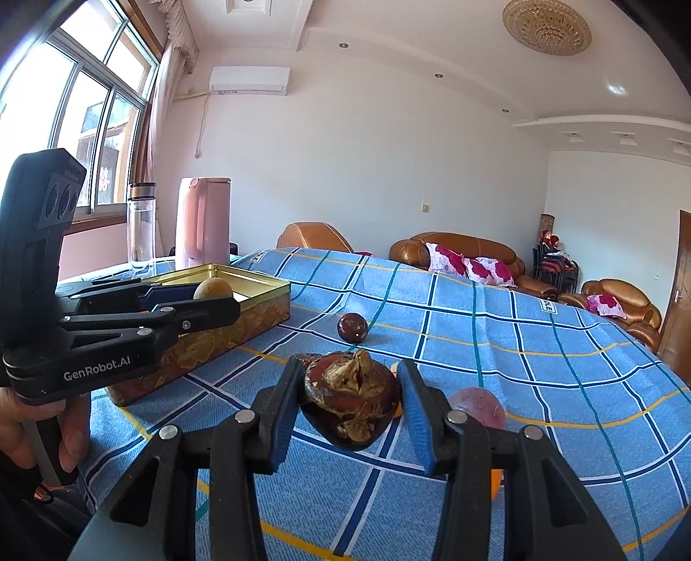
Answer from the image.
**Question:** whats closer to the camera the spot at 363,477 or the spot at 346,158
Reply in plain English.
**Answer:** In the depth comparison of the spot at 363,477 and the spot at 346,158, the closer one is the spot at 363,477.

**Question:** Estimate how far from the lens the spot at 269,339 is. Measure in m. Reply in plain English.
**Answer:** The camera sees the spot at 269,339 at a depth of 0.3 m.

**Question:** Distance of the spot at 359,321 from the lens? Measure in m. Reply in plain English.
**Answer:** The depth of the spot at 359,321 is 0.3 m.

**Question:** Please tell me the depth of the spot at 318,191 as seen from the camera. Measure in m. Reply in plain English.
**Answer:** The estimated depth of the spot at 318,191 from the camera is 2.5 m.

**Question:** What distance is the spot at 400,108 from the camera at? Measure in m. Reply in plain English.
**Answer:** Relative to the camera, the spot at 400,108 sits at a depth of 2.4 m.

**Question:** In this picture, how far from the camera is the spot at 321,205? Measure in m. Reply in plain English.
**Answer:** From where the picture was taken, the spot at 321,205 is about 2.6 m away.

